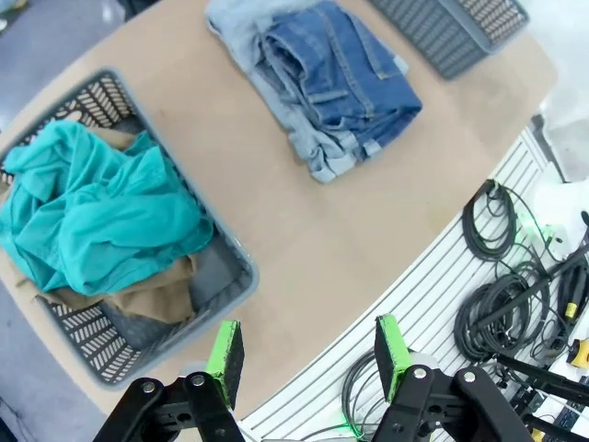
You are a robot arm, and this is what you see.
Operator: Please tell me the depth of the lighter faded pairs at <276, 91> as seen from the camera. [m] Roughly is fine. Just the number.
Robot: 0.44
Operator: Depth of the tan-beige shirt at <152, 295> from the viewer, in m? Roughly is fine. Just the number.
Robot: 0.37
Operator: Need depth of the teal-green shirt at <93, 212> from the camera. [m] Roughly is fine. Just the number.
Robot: 0.25
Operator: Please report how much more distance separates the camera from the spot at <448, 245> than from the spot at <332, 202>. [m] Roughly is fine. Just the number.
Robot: 0.18
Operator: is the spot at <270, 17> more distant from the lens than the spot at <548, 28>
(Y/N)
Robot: N.
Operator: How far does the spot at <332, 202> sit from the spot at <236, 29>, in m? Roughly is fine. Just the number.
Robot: 0.29
